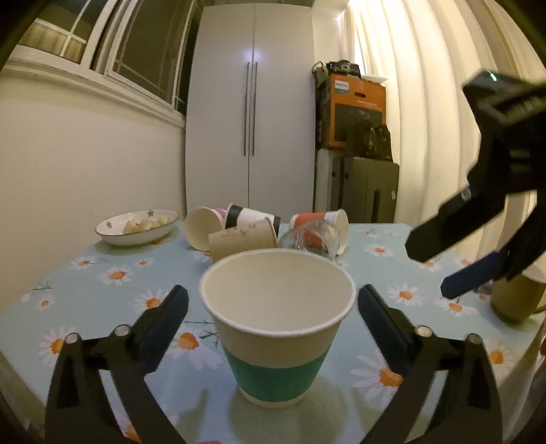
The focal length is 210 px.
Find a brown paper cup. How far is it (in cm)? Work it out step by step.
Pixel: (258, 235)
Endpoints: (210, 247), (274, 231)
Size in pixels = sqrt((274 - 210)^2 + (247 - 231)^2) = 66 px
Actual size ≈ 8.6 cm
Depth = focal length * actual size / size in pixels = 210 * 8.6 / 66 = 27.4 cm
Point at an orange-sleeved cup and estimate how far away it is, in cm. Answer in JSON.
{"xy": [338, 219], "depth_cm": 32.5}
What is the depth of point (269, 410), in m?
0.100
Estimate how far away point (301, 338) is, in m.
0.068
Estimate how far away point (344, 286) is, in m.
0.099
